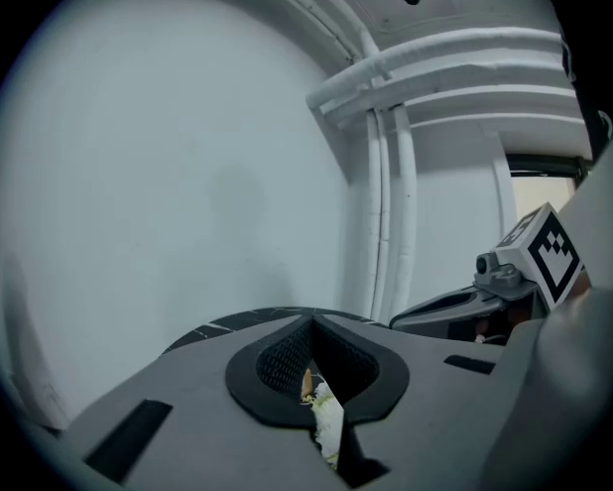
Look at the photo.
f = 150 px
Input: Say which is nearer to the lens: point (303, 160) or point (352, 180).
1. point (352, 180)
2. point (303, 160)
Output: 2
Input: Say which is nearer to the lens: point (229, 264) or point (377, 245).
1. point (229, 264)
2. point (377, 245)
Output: 1
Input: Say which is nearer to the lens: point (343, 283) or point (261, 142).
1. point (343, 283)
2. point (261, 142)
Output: 2
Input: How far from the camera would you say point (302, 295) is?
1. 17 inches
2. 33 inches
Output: 2
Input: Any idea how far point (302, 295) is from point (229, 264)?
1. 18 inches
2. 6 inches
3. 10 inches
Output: 1
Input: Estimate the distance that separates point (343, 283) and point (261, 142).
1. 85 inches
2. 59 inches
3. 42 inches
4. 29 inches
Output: 3
